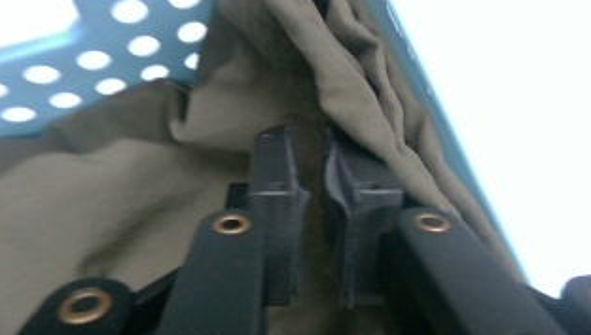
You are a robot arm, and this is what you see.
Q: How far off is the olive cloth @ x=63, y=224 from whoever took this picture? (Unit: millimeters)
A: 132 millimeters
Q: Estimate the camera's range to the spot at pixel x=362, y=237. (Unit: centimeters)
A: 8.3 centimeters
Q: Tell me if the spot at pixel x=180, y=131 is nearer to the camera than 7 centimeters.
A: nope
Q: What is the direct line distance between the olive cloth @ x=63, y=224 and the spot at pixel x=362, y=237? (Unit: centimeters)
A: 10.3 centimeters
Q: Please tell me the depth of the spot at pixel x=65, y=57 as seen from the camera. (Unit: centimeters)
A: 11.5 centimeters
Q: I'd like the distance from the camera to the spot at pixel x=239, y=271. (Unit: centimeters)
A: 6.3 centimeters
